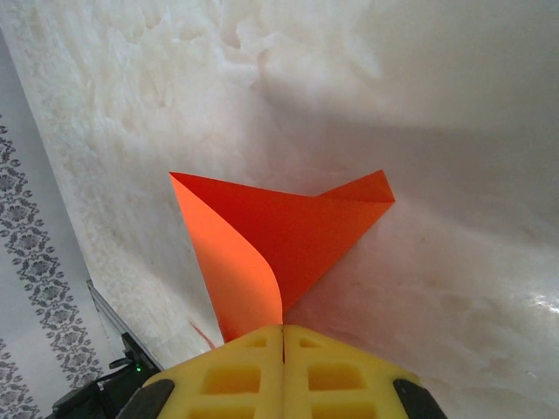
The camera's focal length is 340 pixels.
depth order point 280,372 vs the orange sheet at 288,229 - farther: the orange sheet at 288,229
depth of point 95,397: 18.2 inches
nearest to cam (point 138,250|point 174,87): point 174,87
point 61,147-point 263,154 closer to camera: point 263,154
estimated 3D distance, point 61,147 to the orange sheet at 288,229: 19.4 inches
